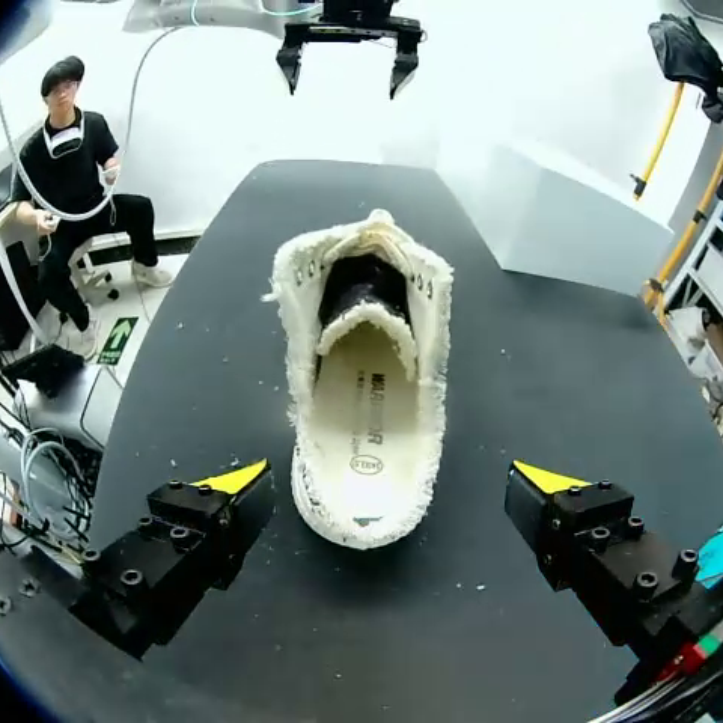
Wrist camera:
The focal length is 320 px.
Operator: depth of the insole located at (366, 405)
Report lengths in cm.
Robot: 18.8
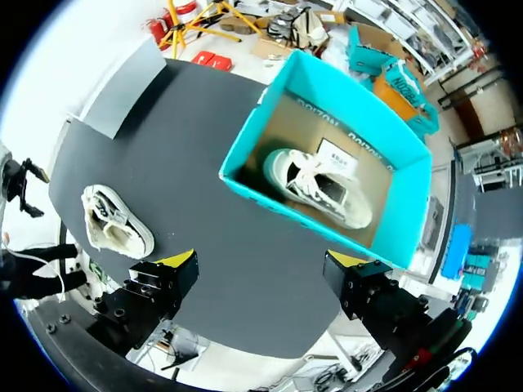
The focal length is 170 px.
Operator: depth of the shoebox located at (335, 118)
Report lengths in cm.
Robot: 37.0
